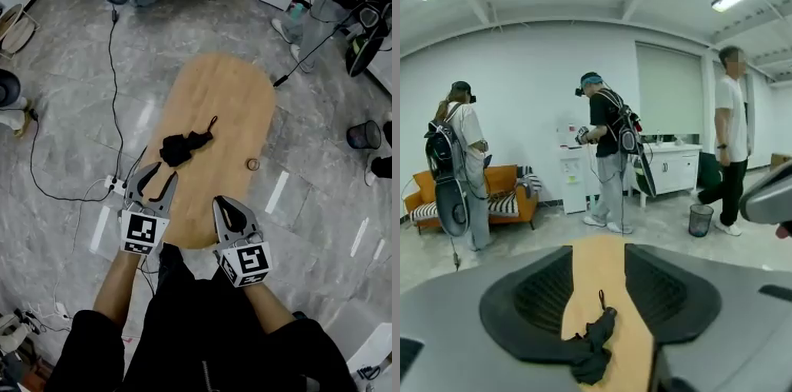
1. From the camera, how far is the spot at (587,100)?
1.85m
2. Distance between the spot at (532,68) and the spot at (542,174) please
1.42m
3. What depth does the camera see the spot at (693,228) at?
1.37m
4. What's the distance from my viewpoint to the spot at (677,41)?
1.73m
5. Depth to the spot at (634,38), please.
1.63m
